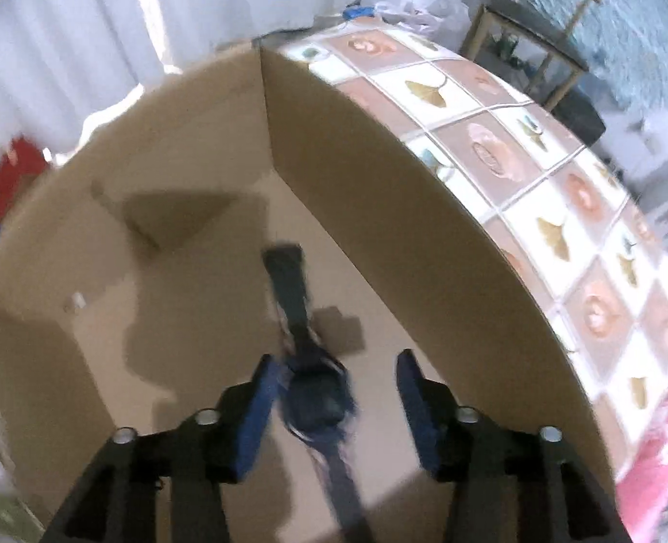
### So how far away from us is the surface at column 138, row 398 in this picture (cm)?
17.5 cm

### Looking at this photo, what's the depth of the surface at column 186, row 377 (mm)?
183 mm

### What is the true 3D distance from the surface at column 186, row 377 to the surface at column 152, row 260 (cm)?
9.7 cm

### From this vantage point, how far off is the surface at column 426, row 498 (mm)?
162 mm

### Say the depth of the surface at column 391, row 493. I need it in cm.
16.4 cm

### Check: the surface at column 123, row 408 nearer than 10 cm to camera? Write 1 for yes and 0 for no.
0

